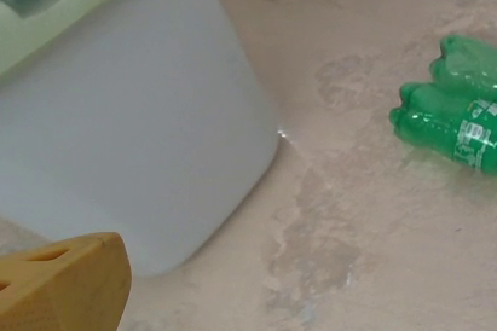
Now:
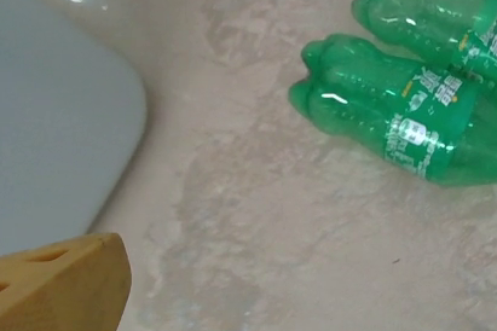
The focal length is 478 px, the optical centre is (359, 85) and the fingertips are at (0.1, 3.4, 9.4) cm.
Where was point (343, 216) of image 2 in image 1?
[419, 203]
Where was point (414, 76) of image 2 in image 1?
[473, 101]
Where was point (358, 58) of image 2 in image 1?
[435, 94]
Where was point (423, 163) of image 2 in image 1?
[480, 151]
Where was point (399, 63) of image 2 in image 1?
[462, 96]
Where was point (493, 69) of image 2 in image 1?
out of view
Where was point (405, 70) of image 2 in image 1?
[466, 100]
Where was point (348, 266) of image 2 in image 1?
[424, 233]
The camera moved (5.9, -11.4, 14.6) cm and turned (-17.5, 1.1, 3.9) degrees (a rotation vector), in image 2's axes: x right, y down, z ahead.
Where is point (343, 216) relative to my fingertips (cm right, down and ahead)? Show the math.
Match in image 1: (419, 203)
Lens distortion: small
With the camera's turn undone = (419, 203) rotated by (17.5, -1.1, -3.9) degrees = (411, 51)
Shift in y = 51 − 216 = -165 px
Pixels from centre = 51 − 85 = -34 px
Depth = (focal length × move down − pixels from centre × move ahead) / shift = (478 × (-11.4) − (-34) × 14.6) / (-165) = (-5449.2 − (-496.4)) / (-165) = -4952.8 / (-165) = 30.0 cm
Right of the camera = (x − centre x) × depth / focal length = (343 − 359) × 30.0 / 478 = -1.0 cm
Down from the camera = (y − centre y) × depth / focal length = (216 − 85) × 30.0 / 478 = 8.2 cm
Offset = (right, down, depth) − fingertips = (-1.0, 8.2, 30.0) − (0.1, 3.4, 9.4) = (-1.1, 4.8, 20.6) cm
If I closed now, would that point be between the fingertips? no
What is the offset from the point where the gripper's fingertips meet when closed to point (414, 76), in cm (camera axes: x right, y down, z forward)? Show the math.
Match in image 1: (473, 101)
Lens distortion: small
With the camera's turn undone = (473, 101) rotated by (17.5, -1.1, -3.9) degrees = (463, -56)
Shift in y = -56 − 76 = -132 px
Pixels from centre = -56 − 85 = -141 px
Depth = (focal length × move down − pixels from centre × move ahead) / shift = (478 × (-11.4) − (-141) × 14.6) / (-132) = (-5449.2 − (-2058.6)) / (-132) = -3390.6 / (-132) = 25.7 cm
Right of the camera = (x − centre x) × depth / focal length = (414 − 359) × 25.7 / 478 = 3.0 cm
Down from the camera = (y − centre y) × depth / focal length = (76 − 85) × 25.7 / 478 = -0.5 cm
Offset = (right, down, depth) − fingertips = (3.0, -0.5, 25.7) − (0.1, 3.4, 9.4) = (2.9, -3.9, 16.3) cm
If I closed now, would that point be between the fingertips? no
